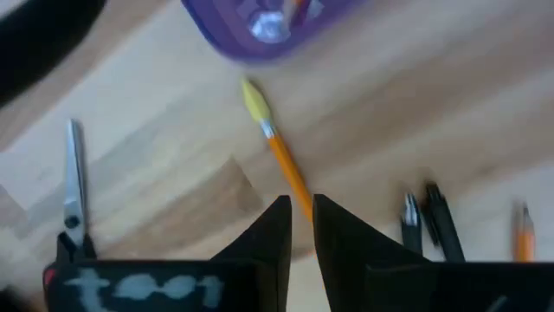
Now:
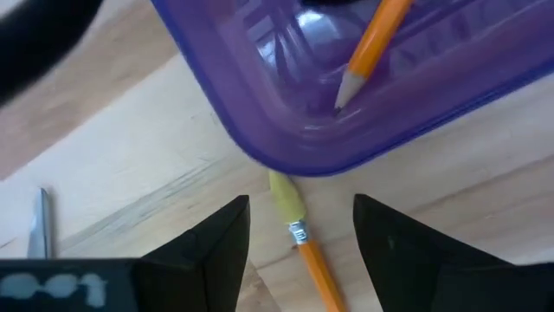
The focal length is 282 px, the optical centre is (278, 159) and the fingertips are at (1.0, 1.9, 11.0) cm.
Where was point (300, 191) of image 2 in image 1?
[266, 97]
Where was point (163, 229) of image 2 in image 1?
[171, 141]
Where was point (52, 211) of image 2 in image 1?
[81, 140]
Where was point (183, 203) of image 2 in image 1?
[185, 117]
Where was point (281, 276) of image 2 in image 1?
[260, 169]
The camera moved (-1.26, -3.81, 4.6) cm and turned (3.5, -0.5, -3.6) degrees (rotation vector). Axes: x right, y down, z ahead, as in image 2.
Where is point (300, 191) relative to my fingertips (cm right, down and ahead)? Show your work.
In image 1: (266, 97)
Lens distortion: small
With the camera's turn undone = (266, 97) rotated by (-3.5, 0.5, 3.6) degrees = (272, 114)
Disparity in y = 114 - 191 = -77 px
Pixels from centre = 114 - 159 = -45 px
Depth = (focal length * move down - pixels from centre * move ahead) / disparity = (282 * (-3.81) - (-45) * 4.6) / (-77) = (-1074.42 - (-207)) / (-77) = -867.42 / (-77) = 11.3 cm
Right of the camera = (x - centre x) * depth / focal length = (300 - 278) * 11.3 / 282 = 0.9 cm
Down from the camera = (y - centre y) * depth / focal length = (191 - 159) * 11.3 / 282 = 1.3 cm
Offset = (right, down, depth) - fingertips = (0.9, 1.3, 11.3) - (1.0, 1.9, 11.0) = (-0.1, -0.6, 0.3) cm
Between the fingers? yes
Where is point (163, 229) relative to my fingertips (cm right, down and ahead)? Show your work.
In image 1: (171, 141)
Lens distortion: small
With the camera's turn undone = (171, 141) rotated by (-3.5, 0.5, 3.6) degrees = (175, 152)
Disparity in y = 152 - 229 = -77 px
Pixels from centre = 152 - 159 = -7 px
Depth = (focal length * move down - pixels from centre * move ahead) / disparity = (282 * (-3.81) - (-7) * 4.6) / (-77) = (-1074.42 - (-32.2)) / (-77) = -1042.22 / (-77) = 13.5 cm
Right of the camera = (x - centre x) * depth / focal length = (163 - 278) * 13.5 / 282 = -5.5 cm
Down from the camera = (y - centre y) * depth / focal length = (229 - 159) * 13.5 / 282 = 3.4 cm
Offset = (right, down, depth) - fingertips = (-5.5, 3.4, 13.5) - (1.0, 1.9, 11.0) = (-6.5, 1.5, 2.5) cm
Between the fingers? no
